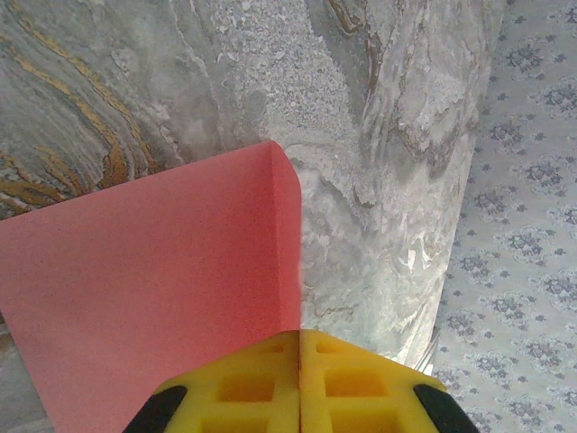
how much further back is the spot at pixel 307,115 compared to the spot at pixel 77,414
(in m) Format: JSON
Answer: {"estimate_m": 0.060}
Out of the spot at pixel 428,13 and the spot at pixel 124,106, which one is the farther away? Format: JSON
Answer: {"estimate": "spot at pixel 428,13"}
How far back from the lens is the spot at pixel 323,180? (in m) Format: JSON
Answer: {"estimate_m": 0.183}
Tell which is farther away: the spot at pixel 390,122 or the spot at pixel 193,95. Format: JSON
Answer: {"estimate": "spot at pixel 390,122"}
